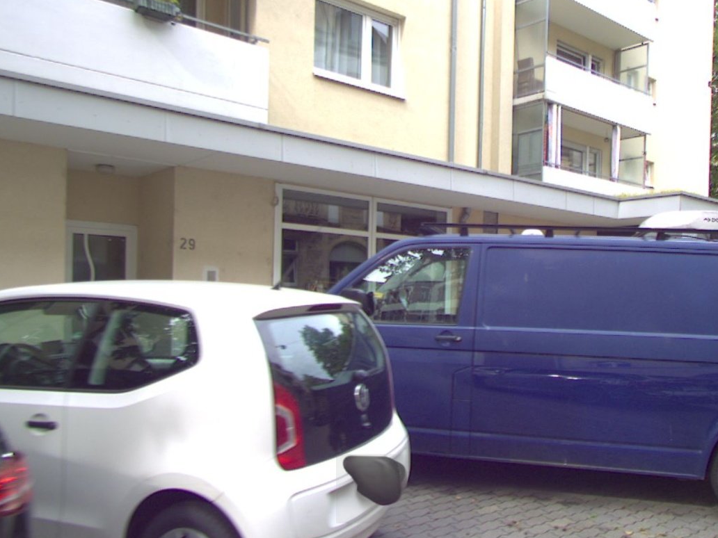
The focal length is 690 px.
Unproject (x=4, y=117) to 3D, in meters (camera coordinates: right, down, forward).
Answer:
(-3.63, -1.49, 7.41)

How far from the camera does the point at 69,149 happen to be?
8879mm

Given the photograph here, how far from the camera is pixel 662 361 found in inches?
183

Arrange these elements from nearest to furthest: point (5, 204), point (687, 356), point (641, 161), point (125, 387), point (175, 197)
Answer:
point (125, 387) < point (687, 356) < point (5, 204) < point (175, 197) < point (641, 161)

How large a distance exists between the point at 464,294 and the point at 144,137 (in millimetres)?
4760

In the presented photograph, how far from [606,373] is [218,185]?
6844 mm

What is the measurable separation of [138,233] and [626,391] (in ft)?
26.5

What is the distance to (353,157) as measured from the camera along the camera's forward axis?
9732mm

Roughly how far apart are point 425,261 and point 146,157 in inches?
178

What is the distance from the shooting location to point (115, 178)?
10.6 metres

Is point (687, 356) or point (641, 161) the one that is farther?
point (641, 161)

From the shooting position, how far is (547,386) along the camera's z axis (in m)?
4.83

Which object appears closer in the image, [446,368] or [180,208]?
[446,368]

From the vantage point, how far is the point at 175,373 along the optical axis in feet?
9.96

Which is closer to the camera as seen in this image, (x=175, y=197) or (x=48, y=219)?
(x=48, y=219)

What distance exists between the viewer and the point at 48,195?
8721 mm

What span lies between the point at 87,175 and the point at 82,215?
1.87 ft

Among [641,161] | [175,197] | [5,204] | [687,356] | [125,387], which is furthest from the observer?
[641,161]

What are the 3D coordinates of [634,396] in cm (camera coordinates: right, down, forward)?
(192, 85, 467)

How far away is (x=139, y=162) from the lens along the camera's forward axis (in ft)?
31.5

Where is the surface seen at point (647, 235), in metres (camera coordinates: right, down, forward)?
(2.09, -0.23, 4.91)

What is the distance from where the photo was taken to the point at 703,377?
15.0 ft

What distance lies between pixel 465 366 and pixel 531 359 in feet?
1.57
